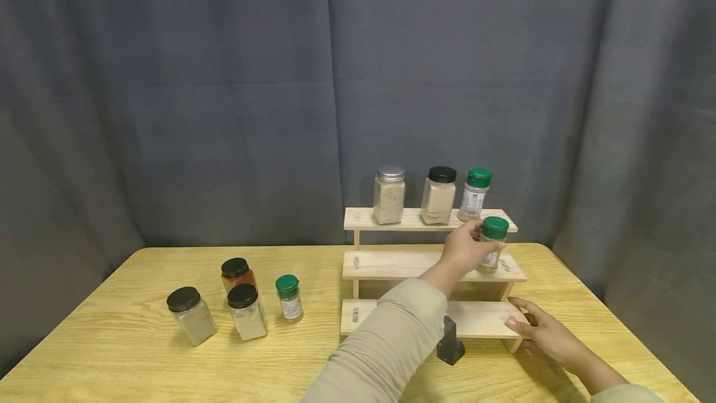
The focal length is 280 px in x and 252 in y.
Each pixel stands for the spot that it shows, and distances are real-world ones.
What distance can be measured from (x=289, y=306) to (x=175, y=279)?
29.2cm

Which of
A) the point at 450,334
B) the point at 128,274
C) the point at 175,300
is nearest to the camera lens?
the point at 450,334

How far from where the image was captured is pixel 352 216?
503mm

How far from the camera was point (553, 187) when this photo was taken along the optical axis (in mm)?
632

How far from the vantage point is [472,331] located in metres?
0.427

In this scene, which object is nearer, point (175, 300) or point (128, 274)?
point (175, 300)

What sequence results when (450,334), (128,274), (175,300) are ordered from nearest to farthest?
(450,334)
(175,300)
(128,274)

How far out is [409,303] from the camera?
30.7 cm

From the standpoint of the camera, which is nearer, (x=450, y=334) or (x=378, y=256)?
(x=450, y=334)

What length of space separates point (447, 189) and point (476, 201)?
0.203ft

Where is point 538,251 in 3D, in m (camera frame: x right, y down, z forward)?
(0.429, 0.129, 0.661)

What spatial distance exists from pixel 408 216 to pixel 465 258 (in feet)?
0.505

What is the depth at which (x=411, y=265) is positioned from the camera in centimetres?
46.1

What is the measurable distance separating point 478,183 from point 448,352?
0.272 m

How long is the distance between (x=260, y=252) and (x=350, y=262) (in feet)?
0.942

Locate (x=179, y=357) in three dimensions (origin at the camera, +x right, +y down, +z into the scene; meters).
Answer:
(-0.280, 0.270, 0.443)

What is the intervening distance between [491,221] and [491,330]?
0.613 feet

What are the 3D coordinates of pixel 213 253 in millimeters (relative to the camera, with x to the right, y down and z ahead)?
(-332, 132, 654)

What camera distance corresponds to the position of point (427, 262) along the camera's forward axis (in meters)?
0.464

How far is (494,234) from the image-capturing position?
16.57 inches

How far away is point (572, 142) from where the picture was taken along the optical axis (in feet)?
1.819

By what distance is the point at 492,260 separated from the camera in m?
0.441
